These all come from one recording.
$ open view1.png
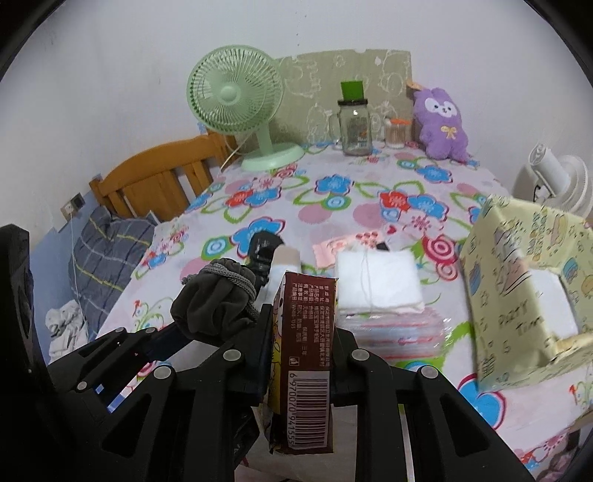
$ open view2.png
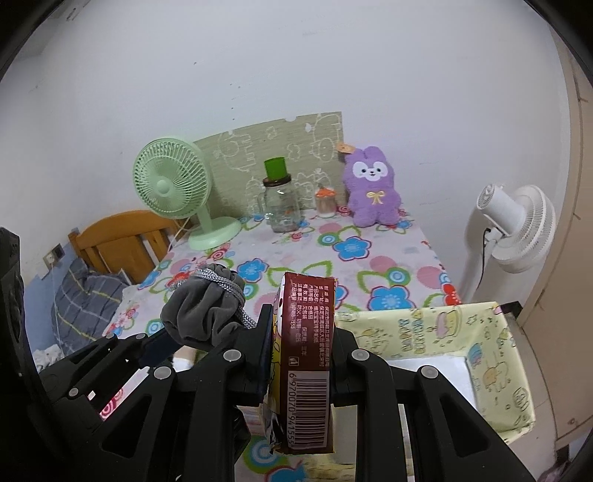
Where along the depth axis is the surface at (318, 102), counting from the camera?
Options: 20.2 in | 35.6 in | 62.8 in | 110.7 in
20.2 in

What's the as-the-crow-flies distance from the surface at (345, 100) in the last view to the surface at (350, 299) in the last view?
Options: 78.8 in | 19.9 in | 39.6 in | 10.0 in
19.9 in

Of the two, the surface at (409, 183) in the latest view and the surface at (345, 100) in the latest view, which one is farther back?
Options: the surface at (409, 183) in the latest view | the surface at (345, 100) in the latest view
the surface at (409, 183) in the latest view

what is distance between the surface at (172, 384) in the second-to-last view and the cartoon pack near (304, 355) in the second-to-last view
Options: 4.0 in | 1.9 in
1.9 in

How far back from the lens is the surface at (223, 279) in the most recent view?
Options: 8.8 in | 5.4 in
5.4 in

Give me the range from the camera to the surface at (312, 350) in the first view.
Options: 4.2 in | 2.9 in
2.9 in

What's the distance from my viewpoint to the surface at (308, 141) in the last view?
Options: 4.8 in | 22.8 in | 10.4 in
22.8 in

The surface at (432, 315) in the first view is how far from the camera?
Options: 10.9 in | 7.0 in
7.0 in

